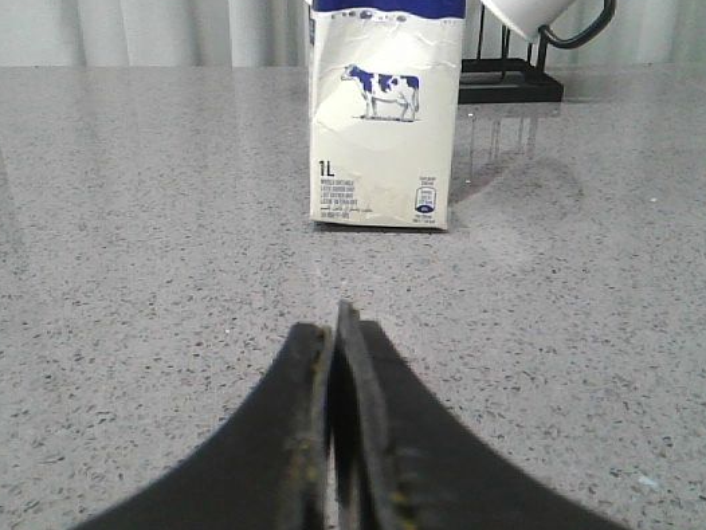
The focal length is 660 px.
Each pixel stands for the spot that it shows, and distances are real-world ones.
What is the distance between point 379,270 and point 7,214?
0.22 metres

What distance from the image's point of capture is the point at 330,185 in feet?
1.11

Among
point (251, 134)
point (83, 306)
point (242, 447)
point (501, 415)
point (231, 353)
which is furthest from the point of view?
point (251, 134)

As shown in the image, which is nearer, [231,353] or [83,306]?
[231,353]

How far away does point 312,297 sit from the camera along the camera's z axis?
0.30 meters

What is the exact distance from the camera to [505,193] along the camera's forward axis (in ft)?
1.32

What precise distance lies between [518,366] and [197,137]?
1.100 ft

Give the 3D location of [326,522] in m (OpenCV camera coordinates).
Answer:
(-0.007, 0.068, 0.183)

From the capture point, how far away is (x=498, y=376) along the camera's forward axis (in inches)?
9.77

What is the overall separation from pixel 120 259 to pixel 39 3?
0.50 metres

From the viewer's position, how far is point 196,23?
0.72 metres

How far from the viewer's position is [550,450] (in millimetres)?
216

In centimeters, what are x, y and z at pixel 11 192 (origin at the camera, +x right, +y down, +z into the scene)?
(-21.1, -4.5, 40.3)

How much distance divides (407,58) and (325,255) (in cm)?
10.3

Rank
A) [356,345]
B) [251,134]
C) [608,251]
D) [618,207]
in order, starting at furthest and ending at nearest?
[251,134] → [618,207] → [608,251] → [356,345]

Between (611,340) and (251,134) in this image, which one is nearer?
(611,340)

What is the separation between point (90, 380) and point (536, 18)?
0.45 meters

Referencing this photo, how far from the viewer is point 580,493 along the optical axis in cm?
20.2

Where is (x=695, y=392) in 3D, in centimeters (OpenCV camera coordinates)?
(12.0, 4.4, 24.2)

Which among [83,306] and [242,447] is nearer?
[242,447]

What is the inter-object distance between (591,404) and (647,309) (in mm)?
75

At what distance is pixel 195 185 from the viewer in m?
0.41

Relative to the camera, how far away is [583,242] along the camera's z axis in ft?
1.13
